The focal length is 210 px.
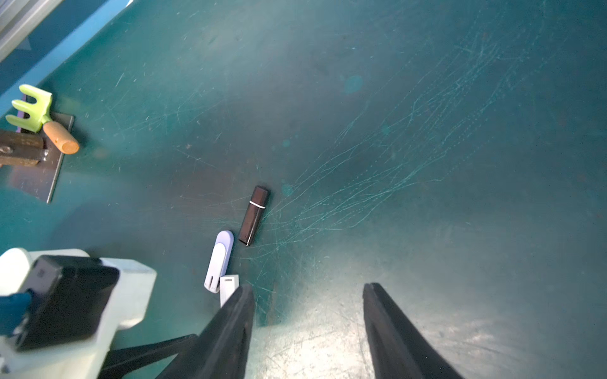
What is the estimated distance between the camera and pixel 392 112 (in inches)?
7.79

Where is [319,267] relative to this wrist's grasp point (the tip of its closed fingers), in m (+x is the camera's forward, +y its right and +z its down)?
(0.104, 0.015, 0.025)

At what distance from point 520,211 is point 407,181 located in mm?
79

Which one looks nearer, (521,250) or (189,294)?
(521,250)

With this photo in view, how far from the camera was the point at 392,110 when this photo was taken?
0.198m

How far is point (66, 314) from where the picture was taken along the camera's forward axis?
9.9 centimetres

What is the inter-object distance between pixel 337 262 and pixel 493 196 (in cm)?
13.3

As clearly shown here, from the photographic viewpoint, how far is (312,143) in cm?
21.9

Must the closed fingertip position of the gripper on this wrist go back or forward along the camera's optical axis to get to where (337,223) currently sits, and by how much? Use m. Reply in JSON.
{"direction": "forward", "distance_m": 0.105}

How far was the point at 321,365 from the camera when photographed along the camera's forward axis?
18.7cm

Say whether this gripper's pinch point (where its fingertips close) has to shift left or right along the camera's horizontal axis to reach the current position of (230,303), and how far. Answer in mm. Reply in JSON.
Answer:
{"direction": "left", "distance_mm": 28}

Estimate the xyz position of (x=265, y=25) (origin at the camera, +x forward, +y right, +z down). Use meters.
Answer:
(0.261, -0.046, -0.178)

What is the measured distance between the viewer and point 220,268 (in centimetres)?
22.5

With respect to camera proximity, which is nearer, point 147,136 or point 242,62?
point 242,62

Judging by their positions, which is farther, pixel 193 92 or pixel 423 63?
pixel 193 92

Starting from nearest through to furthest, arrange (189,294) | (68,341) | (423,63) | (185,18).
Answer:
(68,341), (423,63), (189,294), (185,18)

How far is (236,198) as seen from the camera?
0.785 feet

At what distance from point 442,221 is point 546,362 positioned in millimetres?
102

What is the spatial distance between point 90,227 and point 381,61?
1.445 feet

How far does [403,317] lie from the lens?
0.246 ft

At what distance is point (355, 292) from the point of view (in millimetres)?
186

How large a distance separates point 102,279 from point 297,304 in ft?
0.484

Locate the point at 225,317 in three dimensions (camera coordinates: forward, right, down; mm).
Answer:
(74, -27, 44)

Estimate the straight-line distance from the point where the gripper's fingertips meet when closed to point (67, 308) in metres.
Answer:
0.110

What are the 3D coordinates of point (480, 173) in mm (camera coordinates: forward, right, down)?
(170, 142, -5)

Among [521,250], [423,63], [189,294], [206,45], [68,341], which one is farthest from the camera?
[206,45]

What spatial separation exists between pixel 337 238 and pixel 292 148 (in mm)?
97
